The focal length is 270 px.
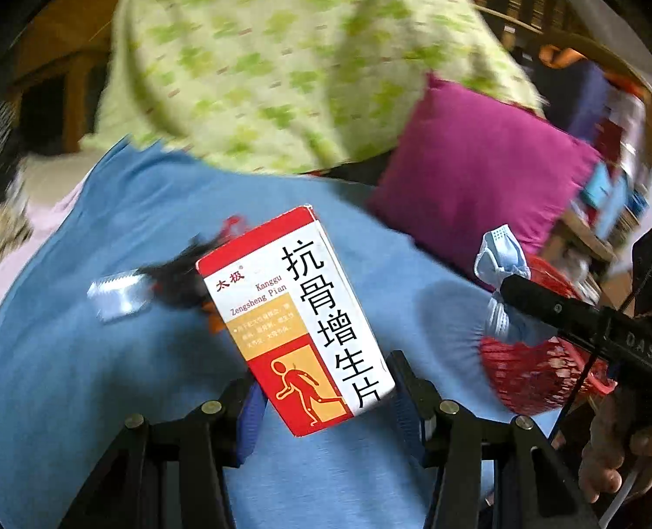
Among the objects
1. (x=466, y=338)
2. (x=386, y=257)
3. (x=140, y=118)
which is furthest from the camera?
(x=140, y=118)

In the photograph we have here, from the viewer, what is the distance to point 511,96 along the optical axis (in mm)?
443

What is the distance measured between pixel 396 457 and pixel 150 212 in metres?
0.531

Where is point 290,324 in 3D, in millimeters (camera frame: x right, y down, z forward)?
(-12, 20, 86)

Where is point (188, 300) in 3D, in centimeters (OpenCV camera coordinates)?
(-13.5, 3.3, 23.7)

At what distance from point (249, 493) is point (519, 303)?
0.225 m

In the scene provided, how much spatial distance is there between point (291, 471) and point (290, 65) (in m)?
1.054

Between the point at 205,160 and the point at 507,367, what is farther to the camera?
the point at 205,160

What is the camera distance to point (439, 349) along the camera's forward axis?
31.2 cm

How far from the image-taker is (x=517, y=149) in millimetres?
335

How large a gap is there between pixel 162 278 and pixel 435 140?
48.1 cm

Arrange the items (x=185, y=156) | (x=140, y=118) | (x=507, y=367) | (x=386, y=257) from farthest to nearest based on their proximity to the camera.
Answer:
(x=140, y=118), (x=185, y=156), (x=386, y=257), (x=507, y=367)

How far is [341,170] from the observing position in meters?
0.878

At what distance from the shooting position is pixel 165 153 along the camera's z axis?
495 mm

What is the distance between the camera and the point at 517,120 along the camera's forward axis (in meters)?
0.335

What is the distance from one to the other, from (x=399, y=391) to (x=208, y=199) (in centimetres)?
52.2

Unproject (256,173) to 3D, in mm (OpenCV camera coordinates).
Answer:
(-196, -258, 709)

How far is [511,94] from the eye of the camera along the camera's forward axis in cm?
44.4

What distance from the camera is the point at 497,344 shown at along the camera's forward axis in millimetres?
293

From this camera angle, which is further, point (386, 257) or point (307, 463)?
point (386, 257)

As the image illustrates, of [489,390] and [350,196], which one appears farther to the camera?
[350,196]

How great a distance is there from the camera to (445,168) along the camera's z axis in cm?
42.4

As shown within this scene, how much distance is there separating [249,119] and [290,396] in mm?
886
